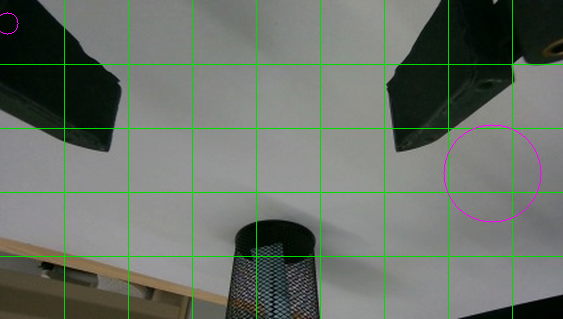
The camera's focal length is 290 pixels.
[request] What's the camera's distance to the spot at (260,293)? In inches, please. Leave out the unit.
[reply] 9.1
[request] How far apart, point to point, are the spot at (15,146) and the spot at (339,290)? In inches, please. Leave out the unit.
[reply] 15.1
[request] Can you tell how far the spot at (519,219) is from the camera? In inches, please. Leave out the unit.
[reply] 10.7
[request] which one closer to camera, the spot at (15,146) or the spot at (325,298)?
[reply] spot at (15,146)
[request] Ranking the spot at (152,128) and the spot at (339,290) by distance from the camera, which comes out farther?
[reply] spot at (339,290)
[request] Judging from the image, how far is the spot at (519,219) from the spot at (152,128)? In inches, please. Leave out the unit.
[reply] 13.1
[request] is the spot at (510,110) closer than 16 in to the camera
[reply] Yes.
